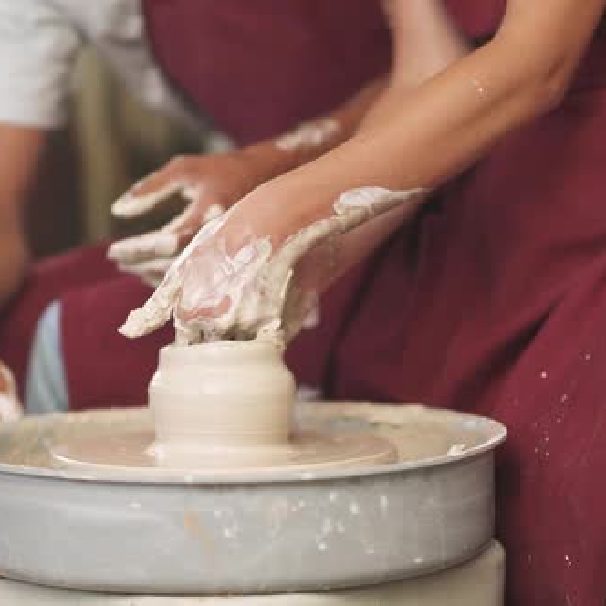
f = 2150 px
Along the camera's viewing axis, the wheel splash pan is 1.43 m out.
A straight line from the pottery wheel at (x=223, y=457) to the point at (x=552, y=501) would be 0.24 m long.
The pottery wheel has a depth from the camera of 1.58 m.
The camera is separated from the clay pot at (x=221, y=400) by 1.57 m.
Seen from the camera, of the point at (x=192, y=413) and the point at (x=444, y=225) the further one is the point at (x=444, y=225).
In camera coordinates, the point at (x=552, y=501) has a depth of 1.58 m.
